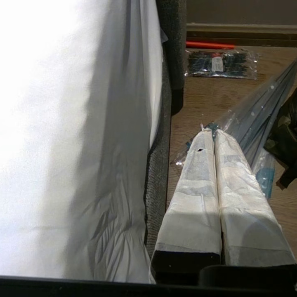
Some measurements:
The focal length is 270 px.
[request] Estimate the distance from the camera to point [207, 33]. In cm, please. Round it. Number only.
[reply] 82
[request] In this photo, does point [71, 197] lie less than 25cm from the point the shot was taken from? Write 1 for yes and 0 for no.
[reply] 1
[request] Roughly how far is point [20, 190] from point [46, 237] in the actual scene, in cm? Round it. Number only.
[reply] 3
[request] What's the spatial distance between point [32, 233] and point [55, 161], in cm? Round it. Number only.
[reply] 4
[request] Compute the norm of the vector from point [71, 197] to point [207, 33]. In cm, please. Round it. Number only.
[reply] 79
[request] I'm checking: point [20, 190] further than 30cm from the camera? Write 1 for yes and 0 for no.
[reply] 0
[request] Give me the depth of point [46, 237]. In cm, please. Round it. Number only.
[reply] 16
